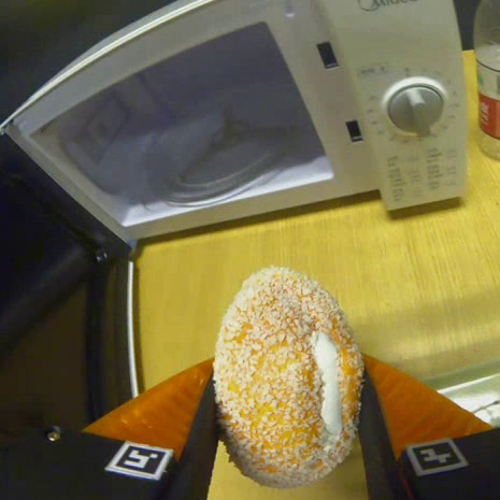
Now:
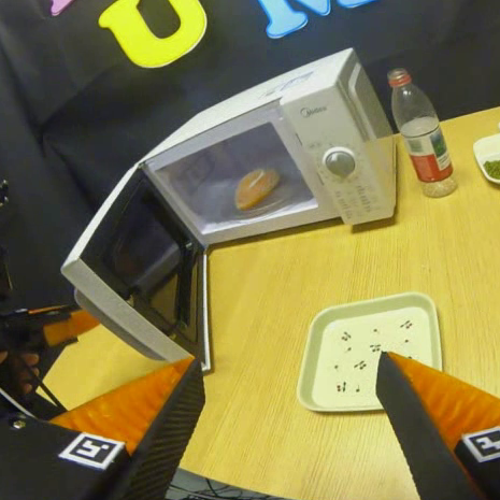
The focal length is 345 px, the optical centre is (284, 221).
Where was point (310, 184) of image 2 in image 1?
[325, 138]
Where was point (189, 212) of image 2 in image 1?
[94, 191]
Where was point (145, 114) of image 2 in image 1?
[31, 55]
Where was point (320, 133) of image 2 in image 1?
[391, 48]
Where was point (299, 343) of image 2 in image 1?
hidden
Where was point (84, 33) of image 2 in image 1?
out of view
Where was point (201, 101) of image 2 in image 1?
[107, 27]
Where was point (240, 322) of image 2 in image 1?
hidden
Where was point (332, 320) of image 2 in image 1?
hidden
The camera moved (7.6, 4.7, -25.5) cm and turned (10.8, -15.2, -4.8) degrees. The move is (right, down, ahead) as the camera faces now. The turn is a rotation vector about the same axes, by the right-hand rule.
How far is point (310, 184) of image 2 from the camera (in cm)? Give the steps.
Match in image 1: (325, 138)
Lens distortion: too large to triangulate
Estimated depth ≈ 53.3 cm
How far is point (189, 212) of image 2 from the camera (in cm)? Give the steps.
Match in image 1: (94, 191)
Lens distortion: too large to triangulate
Estimated depth ≈ 64.6 cm
